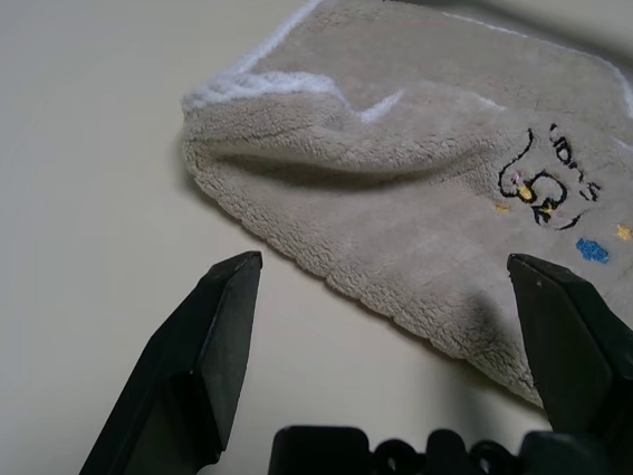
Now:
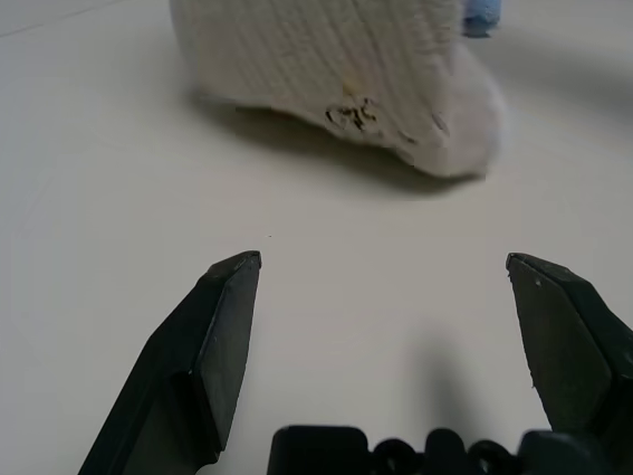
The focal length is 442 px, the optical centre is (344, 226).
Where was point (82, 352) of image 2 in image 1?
[93, 166]
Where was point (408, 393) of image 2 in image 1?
[360, 220]
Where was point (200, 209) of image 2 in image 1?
[200, 83]
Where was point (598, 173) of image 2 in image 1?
[557, 99]
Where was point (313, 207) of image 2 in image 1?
hidden
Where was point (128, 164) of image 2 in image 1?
[138, 46]
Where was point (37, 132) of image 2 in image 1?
[56, 14]
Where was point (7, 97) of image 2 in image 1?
out of view
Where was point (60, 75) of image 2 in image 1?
out of view
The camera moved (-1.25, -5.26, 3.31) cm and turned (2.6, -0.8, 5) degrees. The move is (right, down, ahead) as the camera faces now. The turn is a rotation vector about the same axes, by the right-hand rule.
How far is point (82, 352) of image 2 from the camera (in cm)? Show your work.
In image 1: (93, 166)
Lens distortion: small
Corrected for the turn = (93, 166) rotated by (-2.6, 0.8, -5) degrees = (99, 208)
Parallax in y = 208 - 352 = -144 px
Pixels from centre = 208 - 226 = -18 px
Depth = (focal length * move down - pixels from centre * move ahead) / parallax = (442 * (-5.26) - (-18) * 3.31) / (-144) = (-2324.92 - (-59.58)) / (-144) = -2265.34 / (-144) = 15.7 cm
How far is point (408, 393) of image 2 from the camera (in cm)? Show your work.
In image 1: (360, 220)
Lens distortion: small
Corrected for the turn = (360, 220) rotated by (-2.6, 0.8, -5) degrees = (366, 238)
Parallax in y = 238 - 393 = -155 px
Pixels from centre = 238 - 226 = 12 px
Depth = (focal length * move down - pixels from centre * move ahead) / parallax = (442 * (-5.26) - 12 * 3.31) / (-155) = (-2324.92 - 39.72) / (-155) = -2364.64 / (-155) = 15.3 cm
